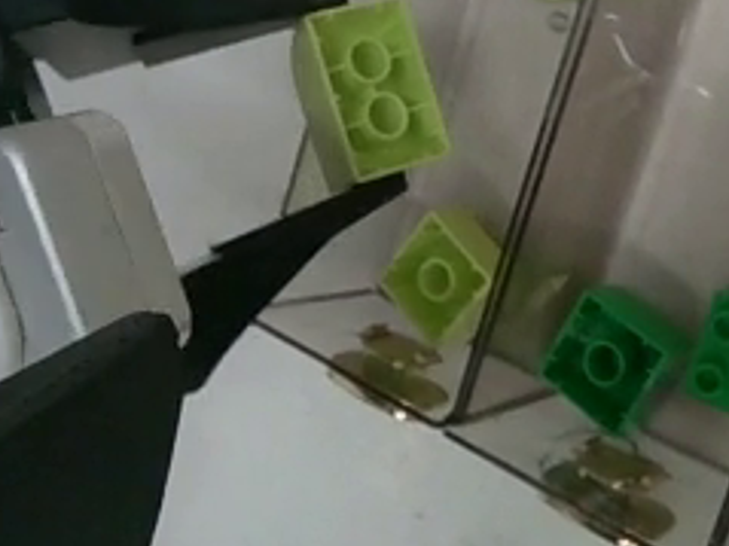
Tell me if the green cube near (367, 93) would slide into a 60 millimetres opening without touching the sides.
Yep.

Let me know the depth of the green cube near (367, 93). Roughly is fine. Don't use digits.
Three hundred twenty-five millimetres.

